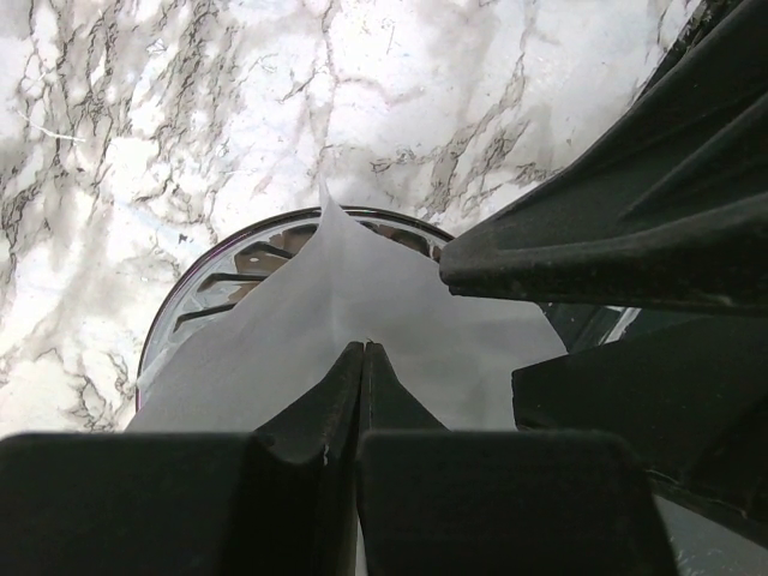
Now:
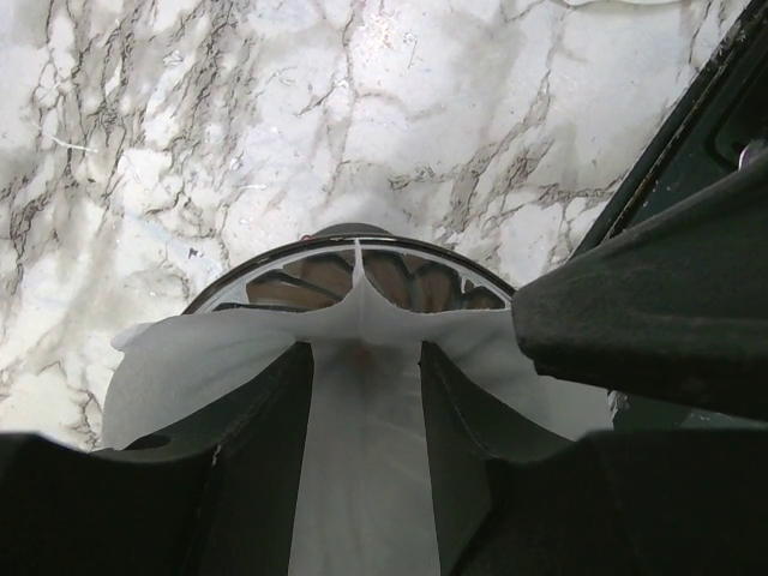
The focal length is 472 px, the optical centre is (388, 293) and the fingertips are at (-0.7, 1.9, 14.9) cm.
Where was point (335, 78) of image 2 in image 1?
[316, 64]
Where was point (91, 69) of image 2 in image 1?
[76, 59]
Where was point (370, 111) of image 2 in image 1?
[351, 95]
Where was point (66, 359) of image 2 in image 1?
[62, 345]
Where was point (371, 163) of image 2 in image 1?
[353, 147]
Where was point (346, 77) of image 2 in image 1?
[326, 63]
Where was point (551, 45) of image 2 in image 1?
[524, 28]
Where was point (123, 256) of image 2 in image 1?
[114, 243]
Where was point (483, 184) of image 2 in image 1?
[462, 165]
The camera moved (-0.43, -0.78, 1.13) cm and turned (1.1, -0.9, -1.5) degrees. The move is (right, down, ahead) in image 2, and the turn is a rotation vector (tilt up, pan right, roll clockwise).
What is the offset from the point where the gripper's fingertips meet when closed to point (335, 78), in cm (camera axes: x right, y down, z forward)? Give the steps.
Match in image 1: (316, 64)
Lens distortion: small
With the camera's turn undone = (316, 64) rotated by (-1.1, 0.9, 1.5) degrees = (330, 74)
Shift in x = 330 - 335 = -5 px, too small to triangulate
Depth by eye ≈ 28.3 cm
Right of the camera = (x - centre x) · depth / focal length = (335 - 388) · 28.3 / 472 = -3.2 cm
Down from the camera = (y - centre y) · depth / focal length = (78 - 293) · 28.3 / 472 = -12.9 cm
From the fingertips = (right, down, depth) - fingertips = (-3.2, -12.9, 28.3) - (-0.7, 1.9, 14.9) = (-2.5, -14.8, 13.4) cm
Between the fingers? no
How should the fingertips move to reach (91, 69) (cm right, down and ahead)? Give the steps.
Match in image 1: (76, 59)
Lens distortion: small
With the camera's turn undone = (76, 59) rotated by (-1.1, 0.9, 1.5) degrees = (95, 65)
Shift in x = 95 - 91 = 4 px, too small to triangulate
Depth by eye ≈ 27.3 cm
Right of the camera ≈ -17.4 cm
Down from the camera ≈ -13.2 cm
From the fingertips = (right, down, depth) - fingertips = (-17.4, -13.2, 27.3) - (-0.7, 1.9, 14.9) = (-16.7, -15.1, 12.4) cm
Between the fingers? no
